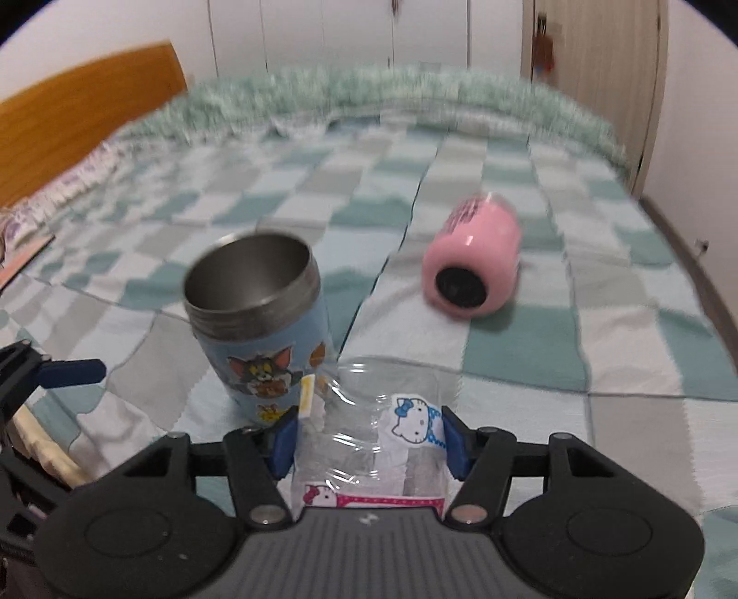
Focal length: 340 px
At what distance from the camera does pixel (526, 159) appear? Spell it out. Twenty-three inches
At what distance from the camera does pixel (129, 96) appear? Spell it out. Forty-four inches
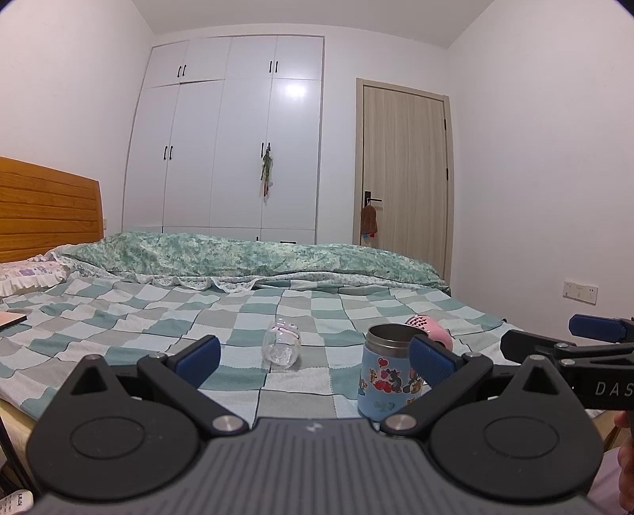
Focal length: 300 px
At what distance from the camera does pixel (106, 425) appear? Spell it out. Two inches
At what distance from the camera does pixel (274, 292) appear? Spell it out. Forty inches
